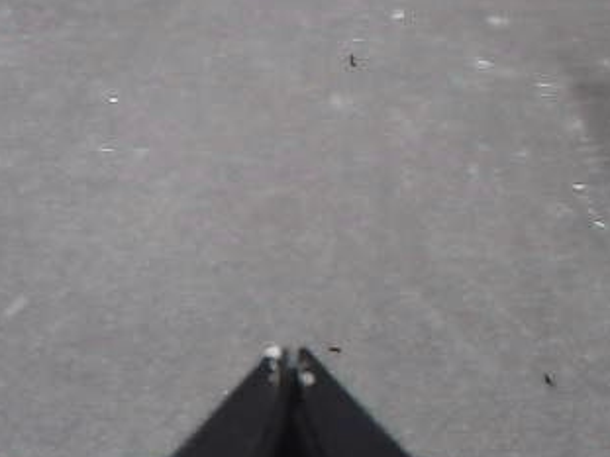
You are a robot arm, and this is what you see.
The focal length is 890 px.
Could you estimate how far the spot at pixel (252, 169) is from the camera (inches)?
15.9 in
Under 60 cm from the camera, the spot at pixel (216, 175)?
yes
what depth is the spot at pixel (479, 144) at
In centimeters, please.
43.7 cm
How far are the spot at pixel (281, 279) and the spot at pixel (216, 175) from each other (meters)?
0.078 m
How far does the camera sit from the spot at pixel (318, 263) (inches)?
13.8 in
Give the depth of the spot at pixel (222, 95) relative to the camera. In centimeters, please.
46.0 cm
